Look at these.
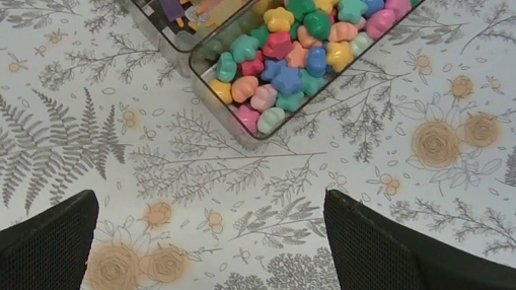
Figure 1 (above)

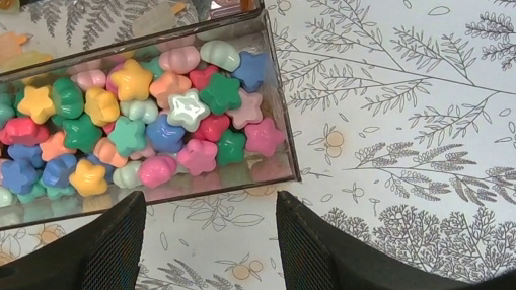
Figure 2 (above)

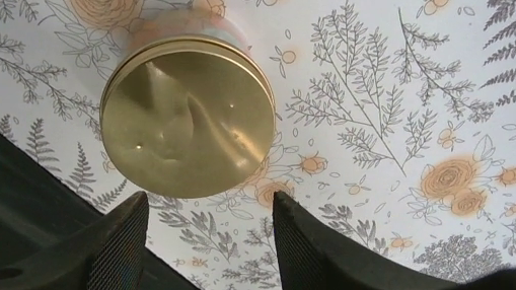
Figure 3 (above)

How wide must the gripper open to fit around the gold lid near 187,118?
Approx. 79 mm

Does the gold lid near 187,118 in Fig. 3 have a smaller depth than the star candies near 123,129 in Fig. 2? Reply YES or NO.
YES

